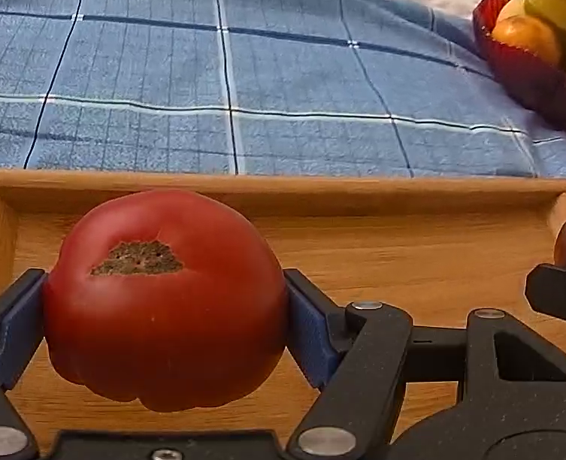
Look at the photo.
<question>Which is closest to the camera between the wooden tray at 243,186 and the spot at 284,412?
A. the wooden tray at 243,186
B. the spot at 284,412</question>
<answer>B</answer>
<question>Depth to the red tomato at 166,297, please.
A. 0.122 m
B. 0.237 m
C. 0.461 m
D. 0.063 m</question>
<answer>A</answer>
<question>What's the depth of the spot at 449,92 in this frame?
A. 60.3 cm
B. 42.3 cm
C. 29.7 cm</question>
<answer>B</answer>
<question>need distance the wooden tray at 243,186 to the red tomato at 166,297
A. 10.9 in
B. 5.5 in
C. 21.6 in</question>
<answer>B</answer>
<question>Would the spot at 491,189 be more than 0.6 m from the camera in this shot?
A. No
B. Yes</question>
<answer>A</answer>
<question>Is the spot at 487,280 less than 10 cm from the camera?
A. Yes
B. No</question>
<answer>B</answer>
